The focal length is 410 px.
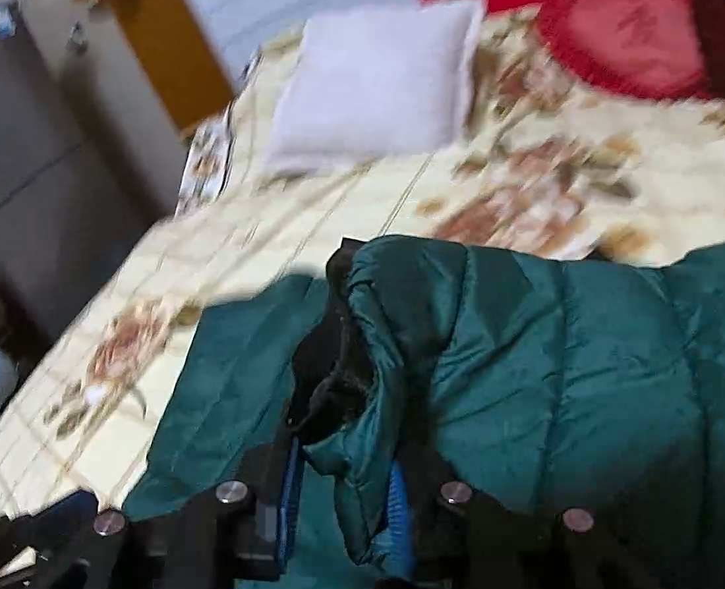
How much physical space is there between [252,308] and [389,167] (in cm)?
37.6

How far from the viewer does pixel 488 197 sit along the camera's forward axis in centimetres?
42.8

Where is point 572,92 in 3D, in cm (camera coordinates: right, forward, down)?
(44.4, 68.5, -42.3)

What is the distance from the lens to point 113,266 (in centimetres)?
125.5

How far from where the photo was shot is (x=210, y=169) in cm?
90.8

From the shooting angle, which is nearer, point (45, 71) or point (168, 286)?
point (168, 286)

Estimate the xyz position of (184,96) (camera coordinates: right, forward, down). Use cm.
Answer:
(-58.9, 115.5, -68.1)

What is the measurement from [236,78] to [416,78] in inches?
29.35

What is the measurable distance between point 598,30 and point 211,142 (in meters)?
0.937

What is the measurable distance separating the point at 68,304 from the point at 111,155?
738 millimetres

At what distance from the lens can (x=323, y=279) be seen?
345 mm

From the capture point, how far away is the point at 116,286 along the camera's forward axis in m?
0.633

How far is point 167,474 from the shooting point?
236mm

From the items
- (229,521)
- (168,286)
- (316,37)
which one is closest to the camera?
(229,521)

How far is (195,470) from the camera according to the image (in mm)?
228

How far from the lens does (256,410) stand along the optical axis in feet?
0.776

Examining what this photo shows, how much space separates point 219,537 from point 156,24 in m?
1.456

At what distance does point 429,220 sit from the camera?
0.437 meters

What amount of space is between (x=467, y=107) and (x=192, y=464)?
2.169 feet

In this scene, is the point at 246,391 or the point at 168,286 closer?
the point at 246,391

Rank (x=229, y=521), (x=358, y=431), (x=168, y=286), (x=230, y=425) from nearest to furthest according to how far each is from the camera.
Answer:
(x=229, y=521), (x=358, y=431), (x=230, y=425), (x=168, y=286)

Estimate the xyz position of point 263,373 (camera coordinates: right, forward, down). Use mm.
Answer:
(-64, 255, 52)

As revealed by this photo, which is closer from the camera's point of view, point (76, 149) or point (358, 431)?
point (358, 431)
